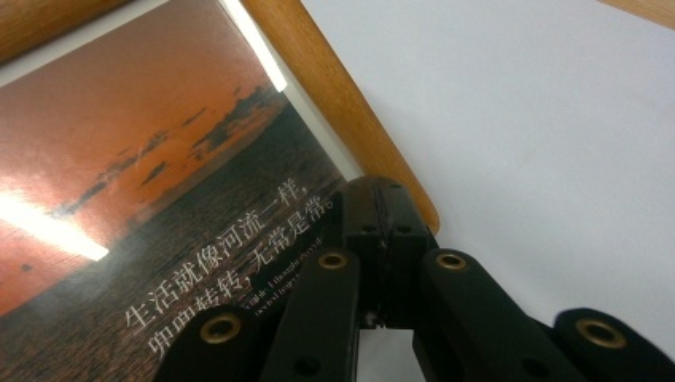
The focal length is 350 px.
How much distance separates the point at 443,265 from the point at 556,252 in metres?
0.088

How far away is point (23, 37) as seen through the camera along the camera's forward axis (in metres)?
0.087

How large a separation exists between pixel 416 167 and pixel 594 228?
0.242 ft

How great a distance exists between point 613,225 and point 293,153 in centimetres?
13.1

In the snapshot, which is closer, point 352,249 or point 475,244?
point 352,249

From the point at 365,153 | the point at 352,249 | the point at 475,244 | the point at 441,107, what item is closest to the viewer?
the point at 352,249

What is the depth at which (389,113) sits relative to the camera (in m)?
0.162

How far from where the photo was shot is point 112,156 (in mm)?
87

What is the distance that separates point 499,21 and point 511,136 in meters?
0.079

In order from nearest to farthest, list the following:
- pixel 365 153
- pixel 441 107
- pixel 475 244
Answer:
pixel 365 153
pixel 475 244
pixel 441 107

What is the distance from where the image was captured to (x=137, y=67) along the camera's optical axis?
0.092 m

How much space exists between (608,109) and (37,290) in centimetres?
22.5

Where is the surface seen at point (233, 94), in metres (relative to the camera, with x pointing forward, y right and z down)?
(0.097, -0.029, -0.027)

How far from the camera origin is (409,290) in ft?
0.252

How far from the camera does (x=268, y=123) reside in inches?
3.87

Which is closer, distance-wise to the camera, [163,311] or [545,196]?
[163,311]

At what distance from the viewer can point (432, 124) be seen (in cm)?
15.9

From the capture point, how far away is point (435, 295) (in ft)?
0.209

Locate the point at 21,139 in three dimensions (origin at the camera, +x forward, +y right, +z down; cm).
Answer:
(8.4, -7.7, -1.2)

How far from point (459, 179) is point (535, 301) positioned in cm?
5.4

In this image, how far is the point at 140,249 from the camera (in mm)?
86

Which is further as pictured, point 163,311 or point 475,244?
point 475,244

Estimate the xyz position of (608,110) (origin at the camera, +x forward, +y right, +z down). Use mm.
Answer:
(163, 130, -38)
